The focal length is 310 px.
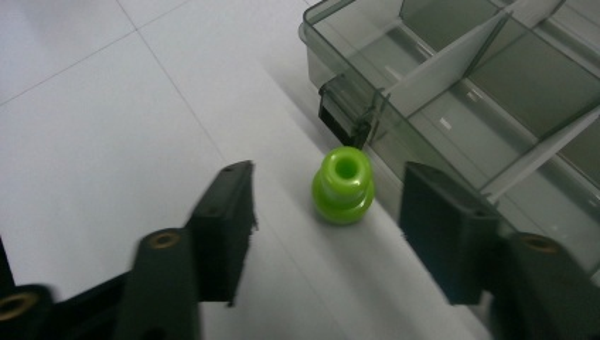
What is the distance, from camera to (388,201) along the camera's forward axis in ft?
0.453

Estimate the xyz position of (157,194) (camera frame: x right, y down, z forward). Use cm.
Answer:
(-6.8, 1.2, 14.8)

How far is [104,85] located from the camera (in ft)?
0.569

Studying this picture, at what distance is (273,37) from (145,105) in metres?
0.081

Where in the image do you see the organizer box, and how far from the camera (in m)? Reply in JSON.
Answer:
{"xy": [453, 91], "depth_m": 0.153}

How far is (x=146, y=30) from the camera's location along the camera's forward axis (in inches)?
7.31

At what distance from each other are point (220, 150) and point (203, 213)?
8.8 centimetres

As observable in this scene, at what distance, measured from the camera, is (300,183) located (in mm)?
145

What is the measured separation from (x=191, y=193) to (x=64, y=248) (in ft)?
0.208

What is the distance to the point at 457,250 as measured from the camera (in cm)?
6.8

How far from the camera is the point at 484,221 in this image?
0.065m

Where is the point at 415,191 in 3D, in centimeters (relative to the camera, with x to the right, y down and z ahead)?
(3.2, 0.6, 8.6)

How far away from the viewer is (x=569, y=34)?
160 millimetres

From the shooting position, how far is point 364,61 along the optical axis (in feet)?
0.537

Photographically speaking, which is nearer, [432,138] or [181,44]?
[432,138]

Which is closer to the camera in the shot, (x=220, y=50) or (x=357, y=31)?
(x=357, y=31)

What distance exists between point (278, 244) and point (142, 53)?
0.138m

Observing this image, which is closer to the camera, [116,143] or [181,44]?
[116,143]
